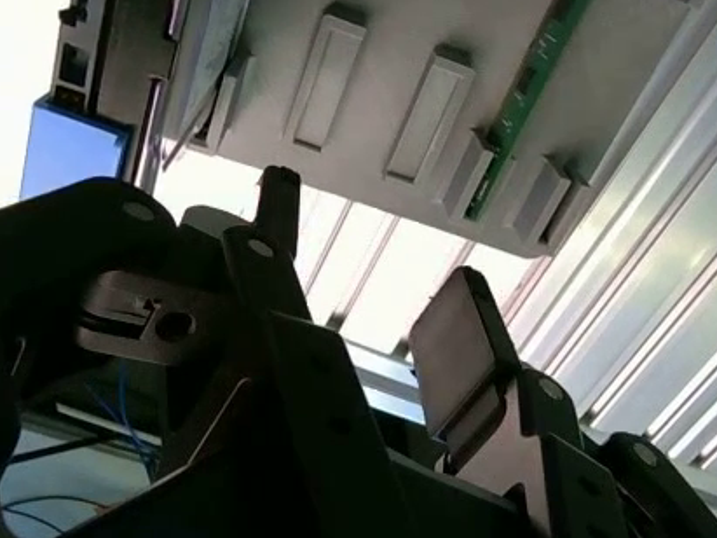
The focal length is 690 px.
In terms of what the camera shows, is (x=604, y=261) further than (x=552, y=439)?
Yes

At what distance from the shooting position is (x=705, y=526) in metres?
0.11

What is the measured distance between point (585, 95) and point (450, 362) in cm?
19.9

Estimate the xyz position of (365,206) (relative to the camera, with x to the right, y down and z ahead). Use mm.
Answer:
(3, -29, 327)

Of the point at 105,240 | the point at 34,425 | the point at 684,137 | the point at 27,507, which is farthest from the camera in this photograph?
the point at 27,507

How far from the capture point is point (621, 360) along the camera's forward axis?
14.66 inches

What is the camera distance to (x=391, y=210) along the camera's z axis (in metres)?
0.32

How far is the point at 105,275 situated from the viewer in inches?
3.72

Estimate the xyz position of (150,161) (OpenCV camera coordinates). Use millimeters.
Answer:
(-48, -25, 159)

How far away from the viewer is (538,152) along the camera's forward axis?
310 millimetres

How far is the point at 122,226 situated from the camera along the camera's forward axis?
3.93 inches

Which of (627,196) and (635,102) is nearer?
(635,102)

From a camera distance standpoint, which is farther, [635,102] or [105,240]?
[635,102]

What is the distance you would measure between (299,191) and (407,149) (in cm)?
16.6

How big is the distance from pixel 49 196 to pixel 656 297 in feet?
1.06

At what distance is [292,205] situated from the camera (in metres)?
0.14

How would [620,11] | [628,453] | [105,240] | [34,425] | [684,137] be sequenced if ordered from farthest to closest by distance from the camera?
[34,425] → [684,137] → [620,11] → [628,453] → [105,240]

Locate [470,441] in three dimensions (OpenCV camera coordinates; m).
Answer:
(0.020, 0.031, 0.124)

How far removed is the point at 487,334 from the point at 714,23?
229 millimetres

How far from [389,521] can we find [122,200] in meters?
0.06

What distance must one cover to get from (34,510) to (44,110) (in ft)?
4.77

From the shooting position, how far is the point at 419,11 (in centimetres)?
27.9

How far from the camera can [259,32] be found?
28.2 cm
